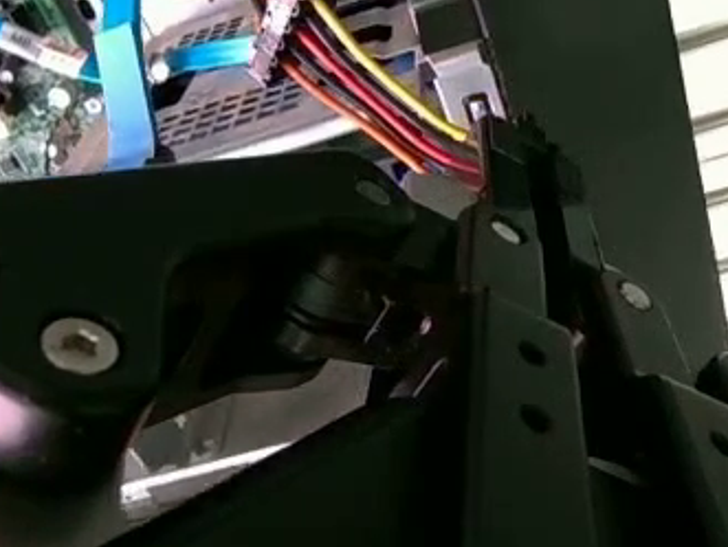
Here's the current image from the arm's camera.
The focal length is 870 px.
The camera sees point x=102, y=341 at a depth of 78 mm.
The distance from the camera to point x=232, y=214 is 100 mm.
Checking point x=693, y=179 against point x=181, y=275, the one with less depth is point x=181, y=275.
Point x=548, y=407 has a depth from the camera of 86 mm.
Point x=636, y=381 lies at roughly 103 mm from the camera.
